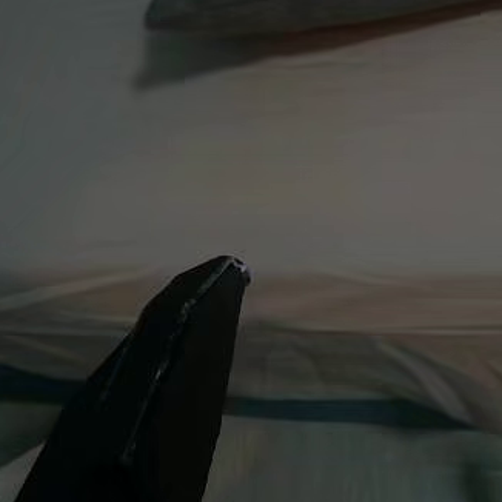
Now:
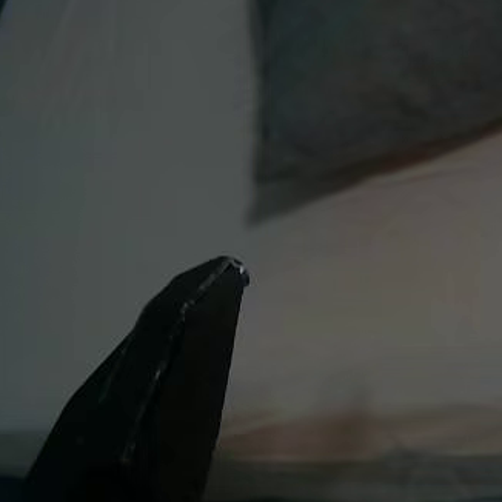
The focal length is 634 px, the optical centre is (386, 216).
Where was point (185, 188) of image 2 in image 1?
[69, 42]
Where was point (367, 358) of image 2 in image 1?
[236, 224]
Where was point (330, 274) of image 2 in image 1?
[211, 143]
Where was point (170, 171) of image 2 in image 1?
[54, 23]
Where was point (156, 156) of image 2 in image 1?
[41, 6]
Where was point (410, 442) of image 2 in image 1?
[269, 311]
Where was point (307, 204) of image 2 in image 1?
[197, 73]
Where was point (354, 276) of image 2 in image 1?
[236, 147]
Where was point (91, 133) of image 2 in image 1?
out of view
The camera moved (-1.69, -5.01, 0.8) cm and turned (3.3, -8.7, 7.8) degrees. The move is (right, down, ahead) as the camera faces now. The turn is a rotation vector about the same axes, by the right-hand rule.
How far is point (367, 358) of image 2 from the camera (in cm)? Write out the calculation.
In image 1: (236, 224)
Lens distortion: small
Without the rotation = (236, 224) rotated by (-3.3, 8.7, -7.8) degrees = (339, 273)
Parallax in y = 273 - 358 = -85 px
Pixels from centre = 273 - 216 = 57 px
Depth = (focal length · move down - pixels from centre · move ahead) / parallax = (634 · (-5.01) - 57 · 0.8) / (-85) = (-3176.34 - 45.6) / (-85) = -3221.94 / (-85) = 37.9 cm
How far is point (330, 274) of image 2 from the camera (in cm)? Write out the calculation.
In image 1: (211, 143)
Lens distortion: small
Without the rotation = (211, 143) rotated by (-3.3, 8.7, -7.8) degrees = (306, 199)
Parallax in y = 199 - 274 = -75 px
Pixels from centre = 199 - 216 = -17 px
Depth = (focal length · move down - pixels from centre · move ahead) / parallax = (634 · (-5.01) - (-17) · 0.8) / (-75) = (-3176.34 - (-13.6)) / (-75) = -3162.74 / (-75) = 42.2 cm
